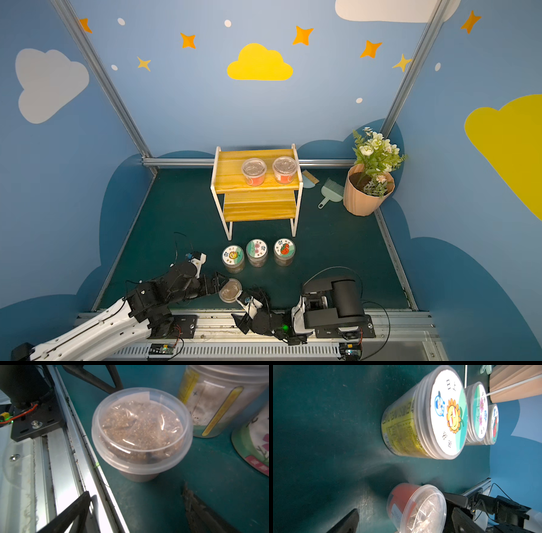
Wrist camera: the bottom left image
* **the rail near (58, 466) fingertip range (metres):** 0.107
